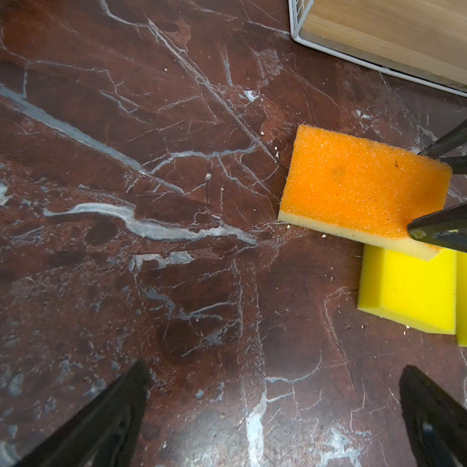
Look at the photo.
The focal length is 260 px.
| gripper lateral delta to the yellow sponge near [409, 291] | right 0.10 meters |
| the yellow sponge near [409, 291] distance to camera | 0.19 meters |
